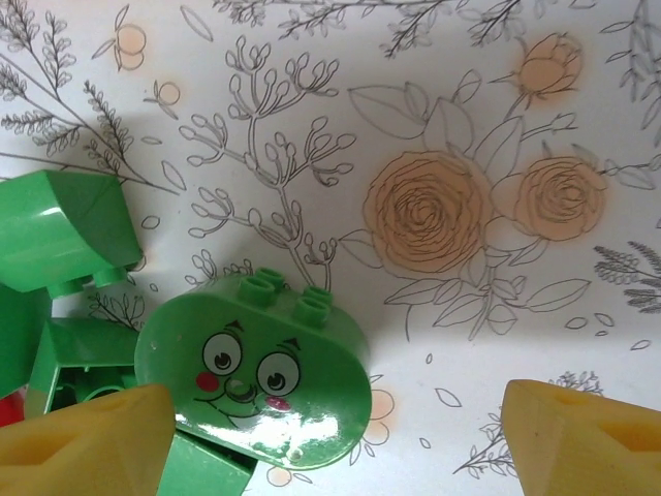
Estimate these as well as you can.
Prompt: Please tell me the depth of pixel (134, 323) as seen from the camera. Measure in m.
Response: roughly 0.136 m

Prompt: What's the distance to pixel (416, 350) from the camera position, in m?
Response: roughly 0.131 m

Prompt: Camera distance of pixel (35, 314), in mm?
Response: roughly 128 mm

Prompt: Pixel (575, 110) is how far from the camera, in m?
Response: roughly 0.120 m

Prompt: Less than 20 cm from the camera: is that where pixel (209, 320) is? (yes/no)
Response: yes

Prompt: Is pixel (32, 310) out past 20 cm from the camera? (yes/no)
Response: no

